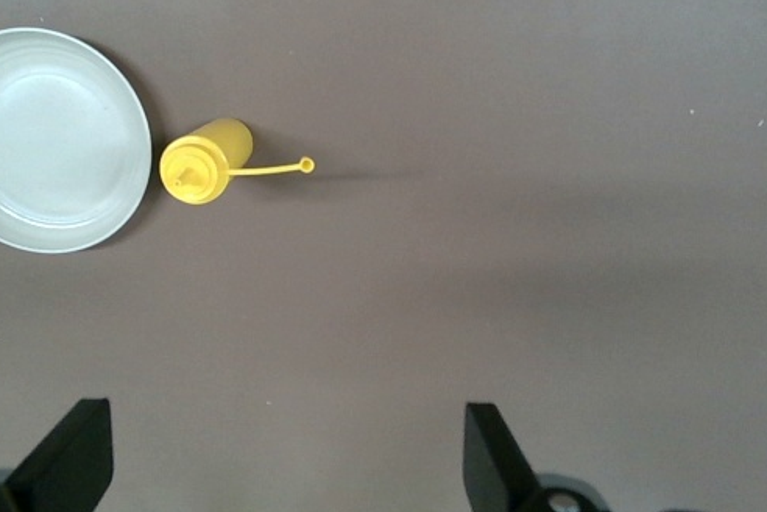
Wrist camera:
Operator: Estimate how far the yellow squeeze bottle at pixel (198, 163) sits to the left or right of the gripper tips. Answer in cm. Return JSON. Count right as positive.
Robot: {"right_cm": -7.5}
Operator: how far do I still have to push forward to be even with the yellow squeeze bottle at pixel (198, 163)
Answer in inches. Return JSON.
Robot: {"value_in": 9.6}
